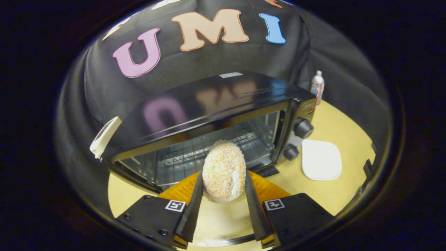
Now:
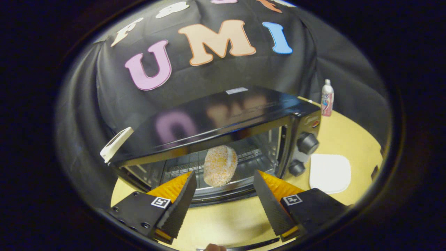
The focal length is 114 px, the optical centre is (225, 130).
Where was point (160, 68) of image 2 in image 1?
[149, 54]
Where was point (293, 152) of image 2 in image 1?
[289, 136]
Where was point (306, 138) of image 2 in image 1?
[302, 123]
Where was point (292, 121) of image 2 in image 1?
[291, 106]
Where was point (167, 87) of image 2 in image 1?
[155, 73]
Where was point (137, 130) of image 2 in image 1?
[125, 119]
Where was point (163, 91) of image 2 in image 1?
[150, 78]
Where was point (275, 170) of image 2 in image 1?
[270, 154]
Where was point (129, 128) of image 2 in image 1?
[116, 118]
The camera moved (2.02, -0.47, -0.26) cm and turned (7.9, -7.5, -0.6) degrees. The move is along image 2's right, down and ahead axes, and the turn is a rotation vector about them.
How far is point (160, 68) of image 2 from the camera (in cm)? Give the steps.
Match in image 1: (149, 54)
Lens distortion: too large to triangulate
Estimated depth ≈ 43.0 cm
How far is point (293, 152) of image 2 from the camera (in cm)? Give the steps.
Match in image 1: (289, 136)
Lens distortion: too large to triangulate
Estimated depth ≈ 14.4 cm
